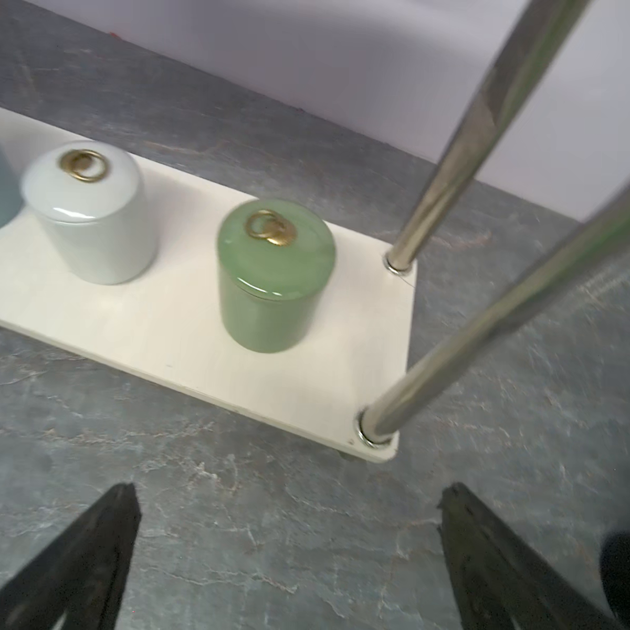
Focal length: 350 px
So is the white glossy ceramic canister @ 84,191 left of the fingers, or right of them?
left
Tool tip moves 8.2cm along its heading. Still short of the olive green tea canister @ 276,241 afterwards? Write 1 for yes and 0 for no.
1
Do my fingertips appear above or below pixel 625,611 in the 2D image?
above
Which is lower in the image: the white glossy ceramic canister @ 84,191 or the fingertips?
the fingertips
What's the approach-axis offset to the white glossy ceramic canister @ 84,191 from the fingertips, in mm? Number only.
175
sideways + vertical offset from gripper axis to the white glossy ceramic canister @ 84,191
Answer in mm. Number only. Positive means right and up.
(-133, 48)
